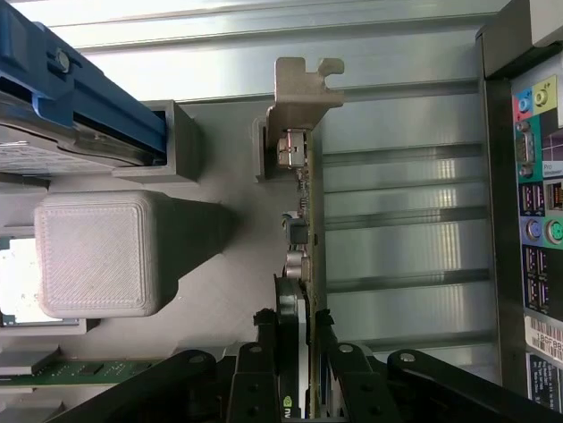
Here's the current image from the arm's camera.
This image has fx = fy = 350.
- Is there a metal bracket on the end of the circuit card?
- Yes, there is.
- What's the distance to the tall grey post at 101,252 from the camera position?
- 7.6 cm
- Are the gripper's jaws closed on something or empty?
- The jaws are closed on a circuit card.
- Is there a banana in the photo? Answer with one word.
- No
